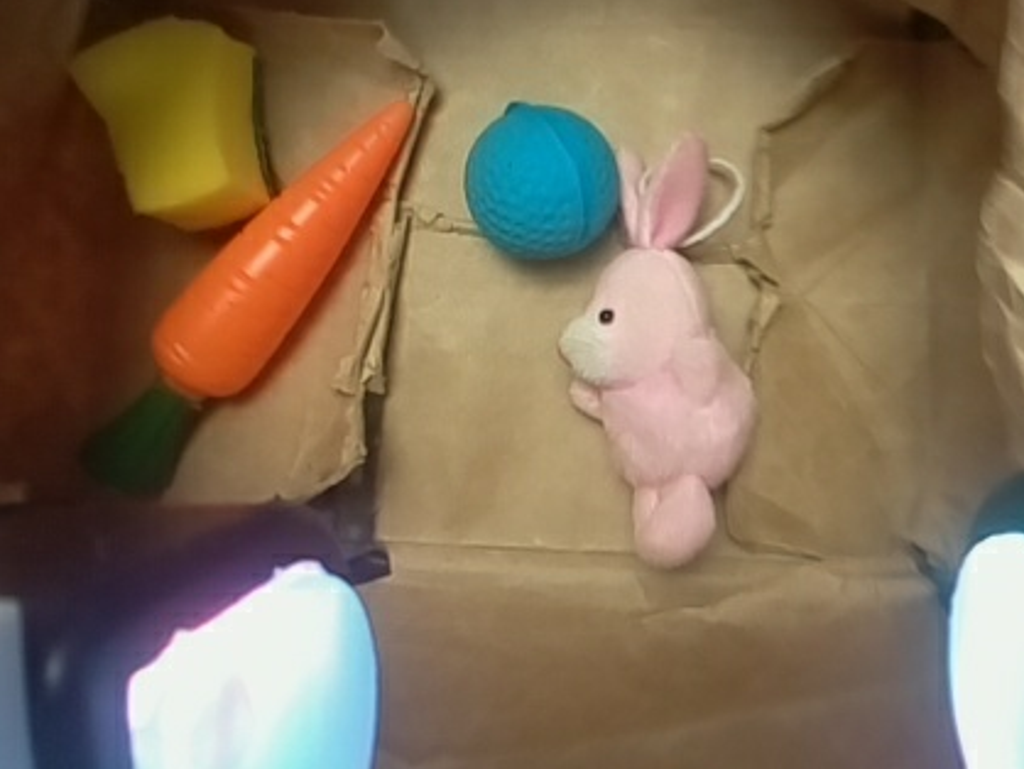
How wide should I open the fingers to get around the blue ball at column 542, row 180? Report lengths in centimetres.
3.9 cm
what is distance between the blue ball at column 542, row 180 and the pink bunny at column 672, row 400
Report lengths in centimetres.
6.3 cm
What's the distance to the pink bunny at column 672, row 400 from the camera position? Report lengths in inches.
7.9 in
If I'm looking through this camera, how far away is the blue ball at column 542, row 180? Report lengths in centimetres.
19.9 cm
